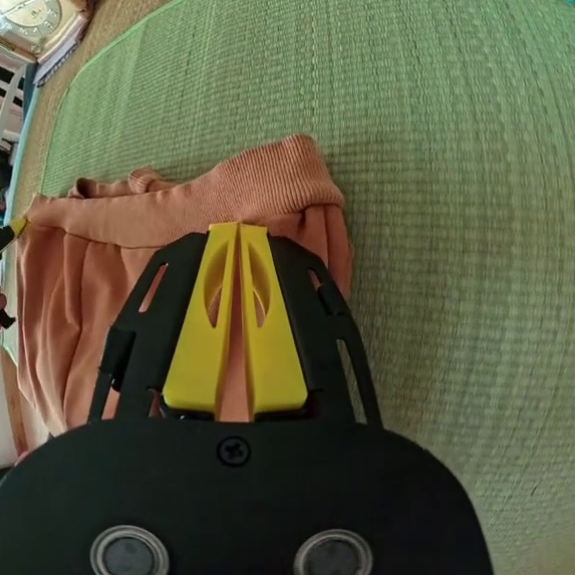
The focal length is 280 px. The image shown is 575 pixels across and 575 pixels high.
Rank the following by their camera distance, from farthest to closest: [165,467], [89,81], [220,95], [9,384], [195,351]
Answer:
[9,384] → [89,81] → [220,95] → [195,351] → [165,467]

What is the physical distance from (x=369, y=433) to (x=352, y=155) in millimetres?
168

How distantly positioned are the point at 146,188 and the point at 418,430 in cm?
28.3

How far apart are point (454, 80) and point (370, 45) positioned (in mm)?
68

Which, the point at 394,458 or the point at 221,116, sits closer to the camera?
the point at 394,458

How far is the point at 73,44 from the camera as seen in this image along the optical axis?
339 mm

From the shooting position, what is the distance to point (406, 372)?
167 mm

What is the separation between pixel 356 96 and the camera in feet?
0.55

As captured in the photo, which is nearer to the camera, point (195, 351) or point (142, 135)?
point (195, 351)

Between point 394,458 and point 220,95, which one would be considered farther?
point 220,95

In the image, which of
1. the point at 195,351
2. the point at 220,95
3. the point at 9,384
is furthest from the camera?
the point at 9,384

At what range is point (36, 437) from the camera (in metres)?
1.77

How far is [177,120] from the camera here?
0.768 ft

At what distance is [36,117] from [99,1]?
0.35m

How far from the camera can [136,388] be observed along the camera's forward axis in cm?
6.0

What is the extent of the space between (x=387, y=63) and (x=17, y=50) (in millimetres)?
976

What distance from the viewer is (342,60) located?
0.546ft

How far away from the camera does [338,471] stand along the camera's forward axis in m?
0.05

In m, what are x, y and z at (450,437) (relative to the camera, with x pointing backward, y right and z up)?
(-0.155, 0.106, -0.098)

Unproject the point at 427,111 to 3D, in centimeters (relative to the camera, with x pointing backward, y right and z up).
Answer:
(-15.0, 9.8, 10.8)

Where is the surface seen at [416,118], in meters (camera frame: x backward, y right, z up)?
(-0.154, 0.090, 0.104)

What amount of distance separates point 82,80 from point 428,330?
0.63 meters

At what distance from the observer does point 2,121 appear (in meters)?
0.43
